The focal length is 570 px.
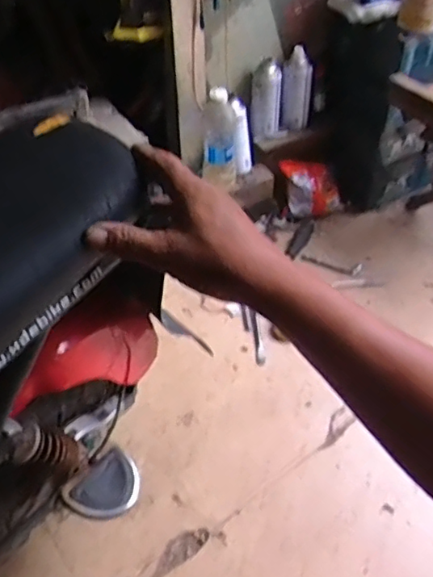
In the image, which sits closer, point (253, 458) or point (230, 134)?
point (253, 458)

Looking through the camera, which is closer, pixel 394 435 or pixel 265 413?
pixel 394 435

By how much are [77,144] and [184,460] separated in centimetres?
56.7

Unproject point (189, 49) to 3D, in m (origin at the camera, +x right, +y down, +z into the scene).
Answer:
(-0.049, -0.437, 1.002)

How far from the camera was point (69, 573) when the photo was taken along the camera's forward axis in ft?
2.560

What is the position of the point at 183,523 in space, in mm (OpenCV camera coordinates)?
(-47, 328, 826)

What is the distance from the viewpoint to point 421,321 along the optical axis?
1.115 meters

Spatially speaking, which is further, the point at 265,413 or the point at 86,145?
the point at 265,413

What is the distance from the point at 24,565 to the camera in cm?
79.0

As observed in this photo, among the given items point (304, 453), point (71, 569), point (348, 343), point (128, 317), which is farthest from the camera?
point (304, 453)

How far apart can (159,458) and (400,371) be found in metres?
0.585

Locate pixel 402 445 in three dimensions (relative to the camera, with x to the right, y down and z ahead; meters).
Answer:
(0.121, 0.101, 0.384)

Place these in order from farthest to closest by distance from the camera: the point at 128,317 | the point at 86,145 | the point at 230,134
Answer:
the point at 230,134 > the point at 128,317 > the point at 86,145

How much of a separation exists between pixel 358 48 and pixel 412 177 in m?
0.324

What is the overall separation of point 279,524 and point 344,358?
0.533m

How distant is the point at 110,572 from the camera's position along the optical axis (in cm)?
78.2

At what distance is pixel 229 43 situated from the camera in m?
1.020

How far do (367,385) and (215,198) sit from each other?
0.171 meters

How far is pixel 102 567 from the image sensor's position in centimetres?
78.6

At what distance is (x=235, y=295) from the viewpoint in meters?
0.408

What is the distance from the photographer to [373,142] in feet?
3.923

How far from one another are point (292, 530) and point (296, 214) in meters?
0.653

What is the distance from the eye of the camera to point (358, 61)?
1089 mm
